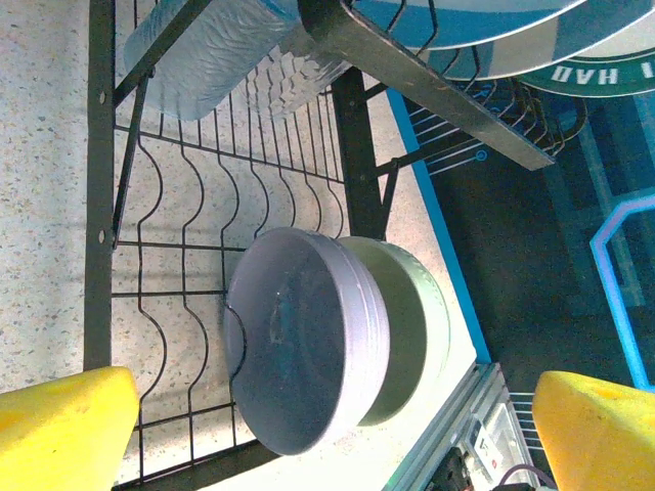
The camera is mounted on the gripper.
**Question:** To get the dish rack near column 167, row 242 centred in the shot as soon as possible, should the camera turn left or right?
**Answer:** Left.

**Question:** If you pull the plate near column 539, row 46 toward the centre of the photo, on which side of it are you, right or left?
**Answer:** Left.

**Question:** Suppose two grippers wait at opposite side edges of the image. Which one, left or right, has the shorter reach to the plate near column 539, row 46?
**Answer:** Right.

